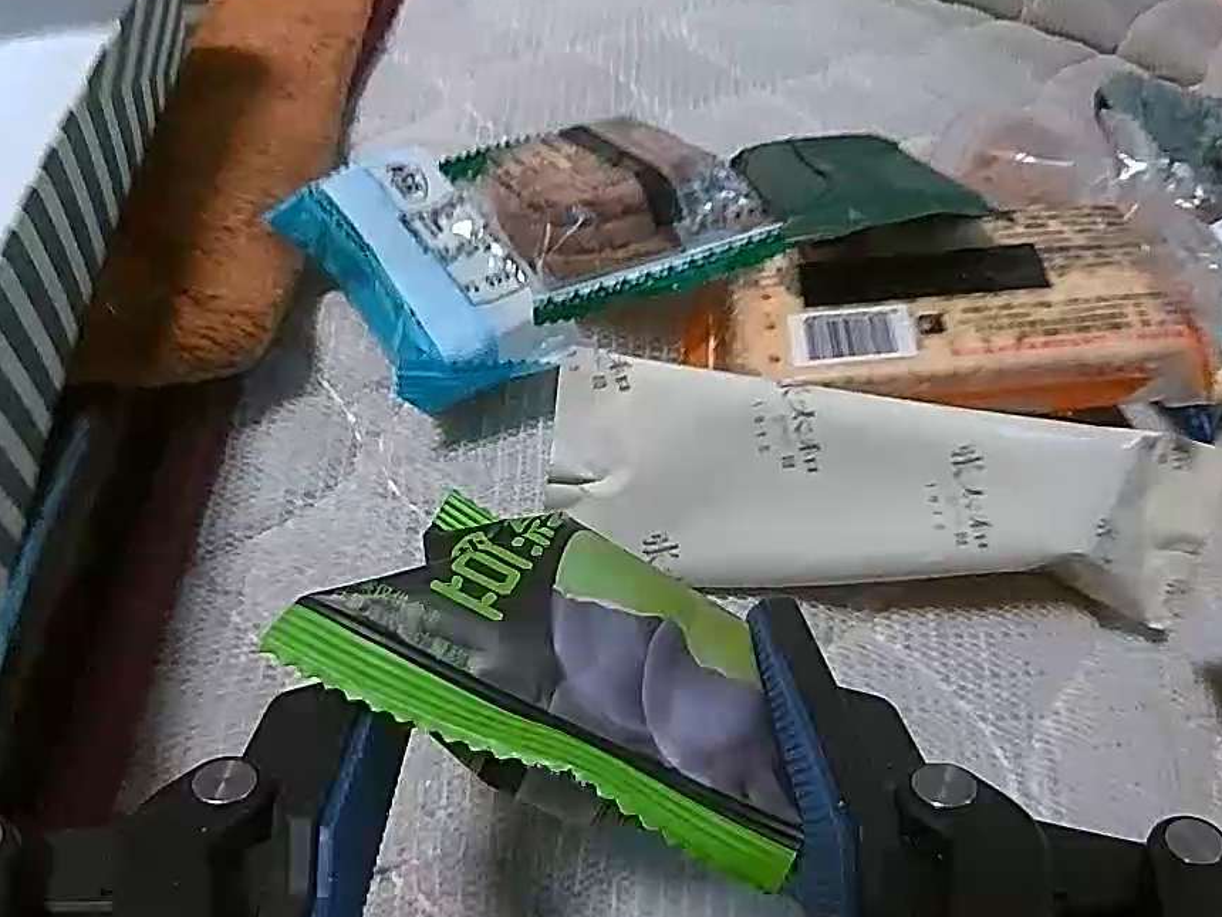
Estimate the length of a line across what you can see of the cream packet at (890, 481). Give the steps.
Actual size ≈ 3.6 cm
Endpoints: (876, 583), (903, 400)
Apparent size = √((903 - 876)² + (583 - 400)²) = 185 px
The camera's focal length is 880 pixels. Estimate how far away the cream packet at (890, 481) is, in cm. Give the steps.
Distance = focal length · actual size / apparent size = 880 · 3.6 / 185 = 17.1 cm
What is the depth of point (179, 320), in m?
0.170
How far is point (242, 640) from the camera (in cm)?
15.3
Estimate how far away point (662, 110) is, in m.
0.279
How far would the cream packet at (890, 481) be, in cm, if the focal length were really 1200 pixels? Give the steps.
Distance = focal length · actual size / apparent size = 1200 · 3.6 / 185 = 23.4 cm
